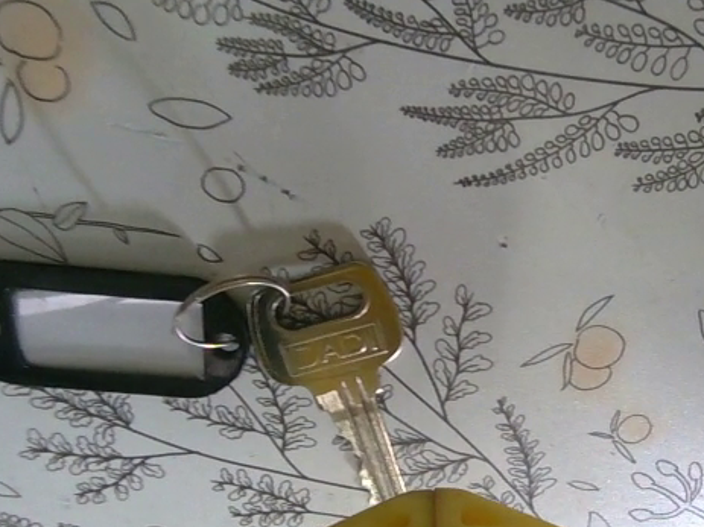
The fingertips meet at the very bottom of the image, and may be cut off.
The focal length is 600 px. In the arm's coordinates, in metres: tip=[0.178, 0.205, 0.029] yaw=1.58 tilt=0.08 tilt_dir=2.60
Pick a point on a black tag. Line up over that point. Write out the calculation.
Black tag: pixel (88, 328)
Spot straight below the gripper: (428, 443)
Gap right in the picture ≈ -0.056 m
Gap up in the picture ≈ 0.028 m
Picture right, in the arm's axes = (cos(yaw), sin(yaw)) = (cos(1.58), sin(1.58)) = (-0.009, 1.000)
Picture up, in the arm's axes = (-sin(yaw), cos(yaw)) = (-1.000, -0.009)
Move = gap right × picture right + gap up × picture up = -0.056 × (-0.009, 1.000) + 0.028 × (-1.000, -0.009) = (-0.027, -0.056) m
New position = tip + move = (0.178, 0.205) + (-0.027, -0.056) = (0.151, 0.149) m
Distance to move = √((-0.027)² + (-0.056)²) = 0.062 m
Lined up before moving (within 0.02 m)? 0.062 ≥ 0.02, so no
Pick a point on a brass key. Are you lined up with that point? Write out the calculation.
Brass key: pixel (329, 339)
Spot straight below the gripper: (428, 443)
Gap right in the picture ≈ -0.016 m
Gap up in the picture ≈ 0.024 m
Picture right, in the arm's axes = (cos(yaw), sin(yaw)) = (cos(1.58), sin(1.58)) = (-0.009, 1.000)
Picture up, in the arm's axes = (-sin(yaw), cos(yaw)) = (-1.000, -0.009)
Move = gap right × picture right + gap up × picture up = -0.016 × (-0.009, 1.000) + 0.024 × (-1.000, -0.009) = (-0.024, -0.016) m
New position = tip + move = (0.178, 0.205) + (-0.024, -0.016) = (0.154, 0.189) m
Distance to move = √((-0.024)² + (-0.016)²) = 0.029 m
Lined up (within 0.02 m)? 0.029 ≥ 0.02, so no
